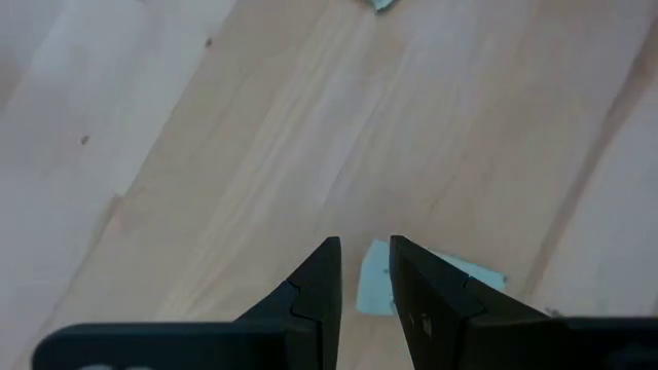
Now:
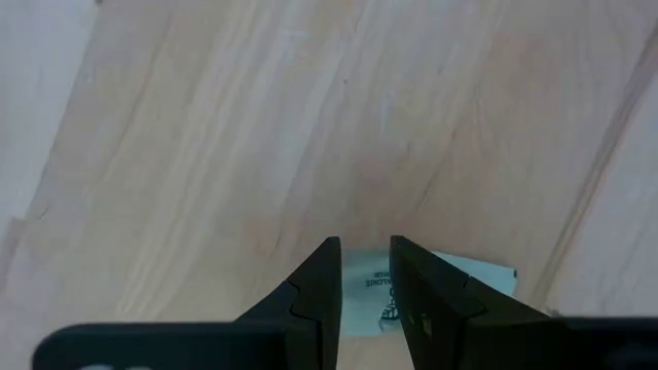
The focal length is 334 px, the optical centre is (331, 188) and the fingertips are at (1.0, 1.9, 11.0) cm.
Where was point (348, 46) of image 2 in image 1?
[386, 86]
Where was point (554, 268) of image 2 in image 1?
[537, 276]
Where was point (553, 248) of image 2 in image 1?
[537, 259]
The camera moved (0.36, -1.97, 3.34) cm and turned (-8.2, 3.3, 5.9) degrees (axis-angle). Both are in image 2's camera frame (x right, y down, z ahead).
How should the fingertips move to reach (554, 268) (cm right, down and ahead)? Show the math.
Match in image 1: (537, 276)
Lens distortion: small
With the camera's turn undone = (537, 276) rotated by (8.2, -3.3, -5.9) degrees = (512, 205)
Parallax in y = 205 - 268 = -63 px
Pixels from centre = 205 - 188 = 17 px
Depth = (focal length * move down - pixels from centre * move ahead) / parallax = (334 * (-1.97) - 17 * 3.34) / (-63) = (-657.98 - 56.78) / (-63) = -714.76 / (-63) = 11.3 cm
Right of the camera = (x - centre x) * depth / focal length = (554 - 331) * 11.3 / 334 = 7.5 cm
Down from the camera = (y - centre y) * depth / focal length = (268 - 188) * 11.3 / 334 = 2.7 cm
From the fingertips = (right, down, depth) - fingertips = (7.5, 2.7, 11.3) - (1.0, 1.9, 11.0) = (6.5, 0.8, 0.3) cm
Between the fingers? no
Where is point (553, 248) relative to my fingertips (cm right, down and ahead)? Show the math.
Match in image 1: (537, 259)
Lens distortion: small
With the camera's turn undone = (537, 259) rotated by (8.2, -3.3, -5.9) degrees = (512, 189)
Parallax in y = 189 - 248 = -59 px
Pixels from centre = 189 - 188 = 1 px
Depth = (focal length * move down - pixels from centre * move ahead) / parallax = (334 * (-1.97) - 1 * 3.34) / (-59) = (-657.98 - 3.34) / (-59) = -661.32 / (-59) = 11.2 cm
Right of the camera = (x - centre x) * depth / focal length = (553 - 331) * 11.2 / 334 = 7.4 cm
Down from the camera = (y - centre y) * depth / focal length = (248 - 188) * 11.2 / 334 = 2.0 cm
From the fingertips = (right, down, depth) - fingertips = (7.4, 2.0, 11.2) - (1.0, 1.9, 11.0) = (6.4, 0.1, 0.2) cm
Between the fingers? no
